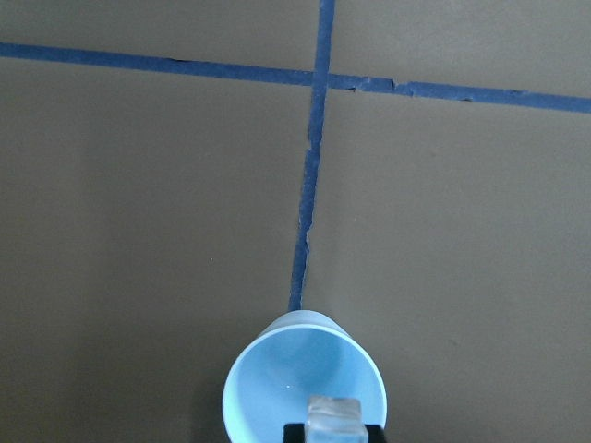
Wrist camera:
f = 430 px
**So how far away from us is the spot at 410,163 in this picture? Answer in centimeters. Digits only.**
28

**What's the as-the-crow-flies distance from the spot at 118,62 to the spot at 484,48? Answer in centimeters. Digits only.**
24

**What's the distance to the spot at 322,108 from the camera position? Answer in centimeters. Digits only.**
28

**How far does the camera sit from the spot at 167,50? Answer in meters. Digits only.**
0.29

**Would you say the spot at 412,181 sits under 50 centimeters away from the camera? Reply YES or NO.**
YES

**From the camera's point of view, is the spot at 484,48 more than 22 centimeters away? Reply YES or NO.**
YES

